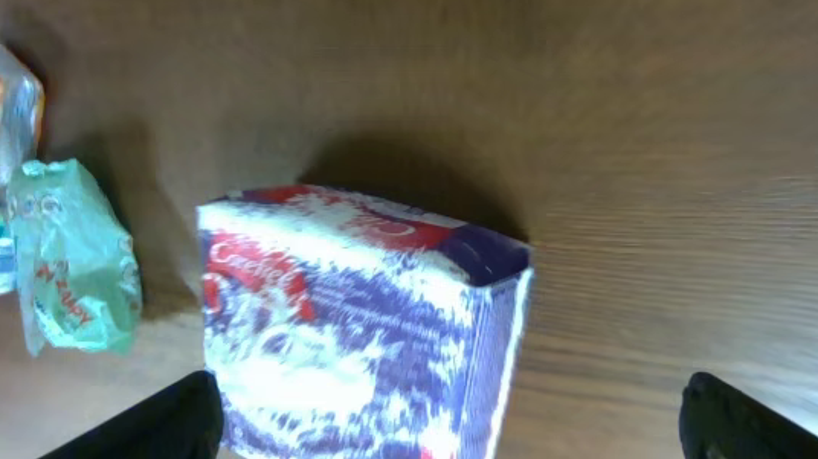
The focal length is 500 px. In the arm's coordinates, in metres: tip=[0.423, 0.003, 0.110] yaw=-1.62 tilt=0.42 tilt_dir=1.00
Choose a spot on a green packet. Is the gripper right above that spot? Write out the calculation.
Green packet: at (74, 244)
Spot straight below the gripper: (548, 248)
Offset right in the picture ≈ -0.254 m
Offset up in the picture ≈ -0.021 m
Picture right, in the arm's axes = (cos(yaw), sin(yaw)) = (cos(-1.62), sin(-1.62)) = (-0.049, -0.999)
Picture up, in the arm's axes = (-sin(yaw), cos(yaw)) = (0.999, -0.049)
Move = offset right × picture right + offset up × picture up = -0.254 × (-0.049, -0.999) + (-0.021) × (0.999, -0.049) = (-0.009, 0.255) m
Goal = tip + move = (0.423, 0.003) + (-0.009, 0.255) = (0.414, 0.258) m
Distance to move = √((-0.009)² + 0.255²) = 0.255 m
Lined up (within 0.02 m)? 0.255 ≥ 0.02, so no
